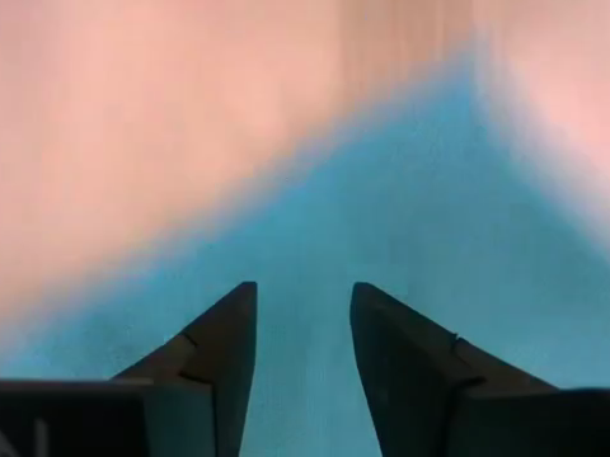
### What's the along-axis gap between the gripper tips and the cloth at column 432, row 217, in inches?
1.3 in from the fingertips.

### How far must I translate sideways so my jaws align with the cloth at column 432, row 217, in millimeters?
About 44 mm right.

